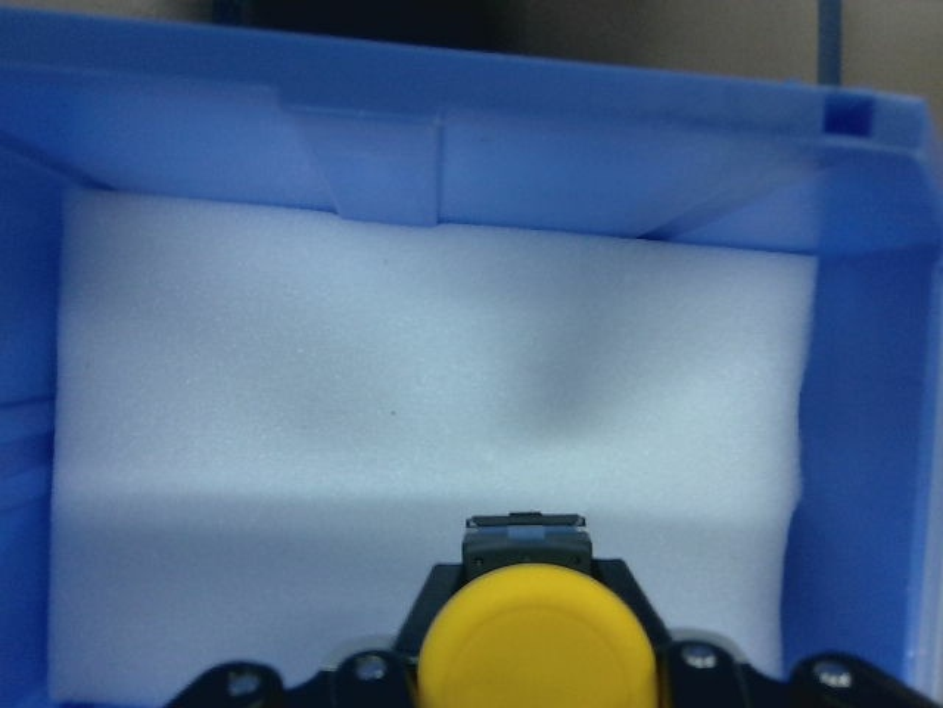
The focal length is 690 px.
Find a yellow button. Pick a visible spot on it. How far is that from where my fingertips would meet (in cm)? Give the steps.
Where the fingertips would meet: pixel (525, 601), depth ≈ 16.0 cm
Yellow button: pixel (532, 634), depth ≈ 12.2 cm
Forward = object depth − fingertip depth = 12.2 − 16.0 = -3.8 cm
Right of the fingertips ≈ -0.1 cm
Down from the fingertips ≈ -0.8 cm
Total distance = √(forward² + right² + down²) = √((-3.8)² + (-0.1)² + (-0.8)²) = 3.9 cm
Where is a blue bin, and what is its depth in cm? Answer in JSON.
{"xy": [372, 132], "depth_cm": 13.9}
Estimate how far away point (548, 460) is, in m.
0.250
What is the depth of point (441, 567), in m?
0.154
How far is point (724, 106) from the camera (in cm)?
13.2
